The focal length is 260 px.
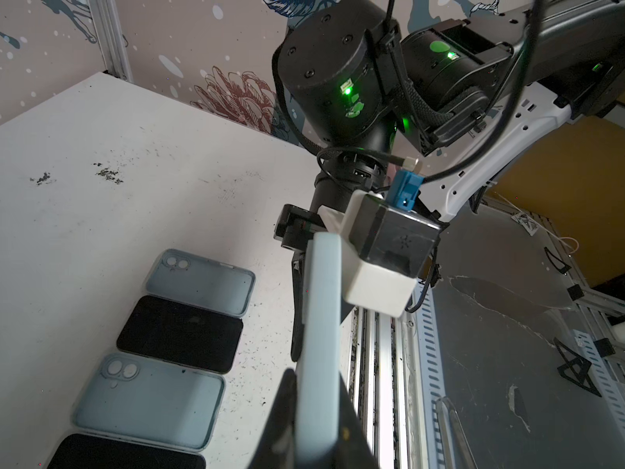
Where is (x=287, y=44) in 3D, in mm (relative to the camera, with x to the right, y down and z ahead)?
(-17, -118, 173)

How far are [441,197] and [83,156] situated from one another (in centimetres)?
63.9

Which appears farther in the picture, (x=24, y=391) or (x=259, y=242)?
(x=259, y=242)

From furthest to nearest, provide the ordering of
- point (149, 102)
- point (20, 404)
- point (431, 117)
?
1. point (149, 102)
2. point (20, 404)
3. point (431, 117)

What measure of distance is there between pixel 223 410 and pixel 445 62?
412 mm

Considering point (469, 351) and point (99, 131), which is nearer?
point (469, 351)

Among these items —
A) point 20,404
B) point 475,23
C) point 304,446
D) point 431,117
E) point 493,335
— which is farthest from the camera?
point 493,335

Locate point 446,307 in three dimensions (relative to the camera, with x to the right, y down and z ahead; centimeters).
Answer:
(25.9, 13.2, 51.7)

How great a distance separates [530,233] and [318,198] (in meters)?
0.80

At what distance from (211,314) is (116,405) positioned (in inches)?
5.29

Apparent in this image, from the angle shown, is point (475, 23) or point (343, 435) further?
point (475, 23)

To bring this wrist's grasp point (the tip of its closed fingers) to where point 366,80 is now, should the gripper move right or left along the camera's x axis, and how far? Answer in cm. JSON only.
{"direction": "right", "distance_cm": 3.6}

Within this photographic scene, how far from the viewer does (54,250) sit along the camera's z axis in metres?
0.38

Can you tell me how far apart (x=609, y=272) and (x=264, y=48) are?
4.418 ft

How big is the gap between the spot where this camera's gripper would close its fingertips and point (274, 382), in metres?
0.31

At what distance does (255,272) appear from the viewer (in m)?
0.45

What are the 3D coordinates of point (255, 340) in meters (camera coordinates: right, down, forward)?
(-0.083, 0.144, 0.387)

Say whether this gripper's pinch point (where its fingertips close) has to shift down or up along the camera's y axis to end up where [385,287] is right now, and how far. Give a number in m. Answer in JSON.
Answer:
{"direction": "up", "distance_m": 0.027}

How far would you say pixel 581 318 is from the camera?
60.1 centimetres

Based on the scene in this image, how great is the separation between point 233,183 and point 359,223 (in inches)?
18.95

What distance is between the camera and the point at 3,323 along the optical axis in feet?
1.04

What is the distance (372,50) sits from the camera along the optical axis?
158 millimetres

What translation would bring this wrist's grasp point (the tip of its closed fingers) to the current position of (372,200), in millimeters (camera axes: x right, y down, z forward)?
(28, -63, 23)

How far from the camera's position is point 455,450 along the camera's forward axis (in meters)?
0.37

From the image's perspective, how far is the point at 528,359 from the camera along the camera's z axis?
1.632ft

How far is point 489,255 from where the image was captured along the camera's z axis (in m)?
0.64

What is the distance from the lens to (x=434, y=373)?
1.424 ft
